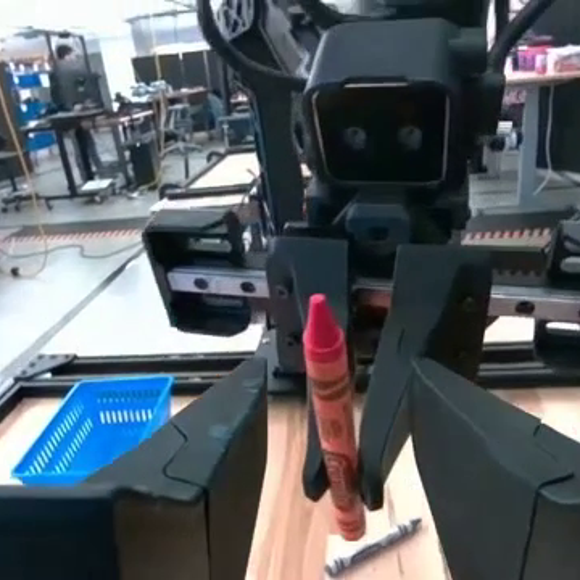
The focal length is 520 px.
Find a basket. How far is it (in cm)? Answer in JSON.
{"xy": [111, 411], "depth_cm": 59.3}
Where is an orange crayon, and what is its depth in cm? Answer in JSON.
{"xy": [327, 368], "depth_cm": 10.6}
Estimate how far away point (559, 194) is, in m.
4.029
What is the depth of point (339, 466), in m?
0.129
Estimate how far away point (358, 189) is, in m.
0.192
